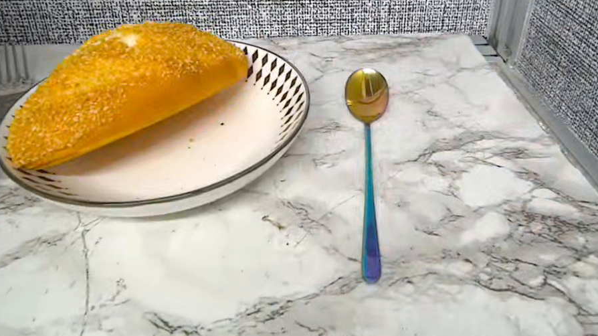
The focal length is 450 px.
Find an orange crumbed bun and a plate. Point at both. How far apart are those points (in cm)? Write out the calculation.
Orange crumbed bun: pixel (144, 69), depth ≈ 28.9 cm
Plate: pixel (202, 153), depth ≈ 33.4 cm
Gap across the image ≈ 5.5 cm
Depth gap = 33.4 - 28.9 = 4.5 cm
Distance = √(gap across the image² + depth gap²) = √(5.5² + 4.5²) = 7.1 cm
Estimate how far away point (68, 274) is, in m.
0.255
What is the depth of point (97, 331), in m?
0.229
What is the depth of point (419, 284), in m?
0.259
